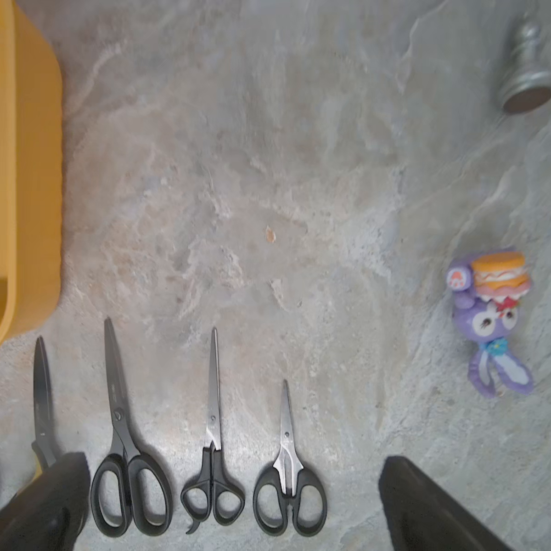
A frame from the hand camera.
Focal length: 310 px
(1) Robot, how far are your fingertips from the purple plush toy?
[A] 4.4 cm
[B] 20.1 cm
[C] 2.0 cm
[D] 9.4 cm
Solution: B
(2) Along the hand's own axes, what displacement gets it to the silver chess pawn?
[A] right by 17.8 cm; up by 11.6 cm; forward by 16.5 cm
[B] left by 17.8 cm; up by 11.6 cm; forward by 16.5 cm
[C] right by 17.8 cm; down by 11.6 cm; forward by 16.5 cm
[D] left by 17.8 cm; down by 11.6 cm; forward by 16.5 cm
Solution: A
